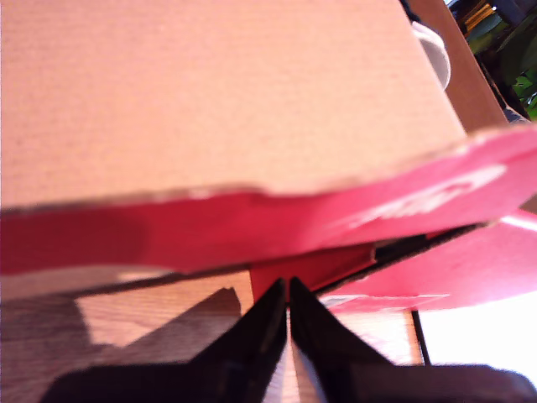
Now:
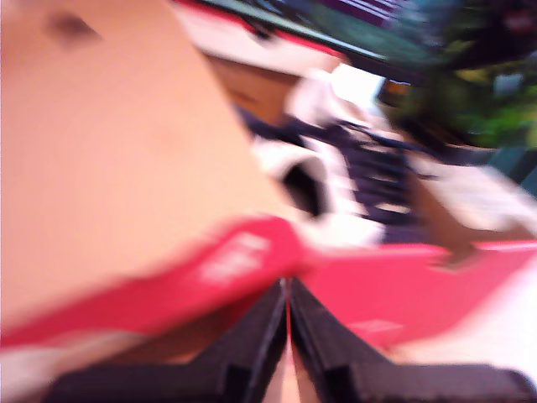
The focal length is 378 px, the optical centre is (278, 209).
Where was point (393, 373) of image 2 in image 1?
on the gripper
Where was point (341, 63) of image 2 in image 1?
out of view
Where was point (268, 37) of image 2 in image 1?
out of view
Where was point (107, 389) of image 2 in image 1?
on the gripper
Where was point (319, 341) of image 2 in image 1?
on the gripper
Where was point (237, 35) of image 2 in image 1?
out of view
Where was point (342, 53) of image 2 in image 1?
out of view
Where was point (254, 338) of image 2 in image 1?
on the gripper
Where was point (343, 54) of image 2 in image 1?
out of view
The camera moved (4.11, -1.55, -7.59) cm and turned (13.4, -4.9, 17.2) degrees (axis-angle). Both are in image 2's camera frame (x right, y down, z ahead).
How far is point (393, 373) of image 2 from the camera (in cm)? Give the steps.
Same point in image 1: it moves with the camera, so can't triangulate
Estimated depth ≈ 5.5 cm
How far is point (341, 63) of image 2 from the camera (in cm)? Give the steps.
Same point in image 1: out of view, so can't triangulate
Estimated depth ≈ 48.2 cm
